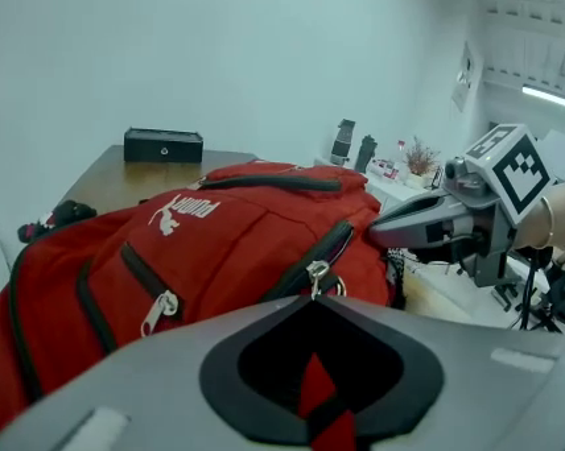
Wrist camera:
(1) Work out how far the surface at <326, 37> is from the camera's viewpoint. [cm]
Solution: 70.8 cm.
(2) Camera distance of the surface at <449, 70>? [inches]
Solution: 39.6 in.
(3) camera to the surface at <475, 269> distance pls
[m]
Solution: 0.155 m.
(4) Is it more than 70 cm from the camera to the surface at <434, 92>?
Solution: Yes.
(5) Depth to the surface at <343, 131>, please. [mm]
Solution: 915 mm.
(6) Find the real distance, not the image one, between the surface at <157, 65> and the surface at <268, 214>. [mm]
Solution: 783 mm.
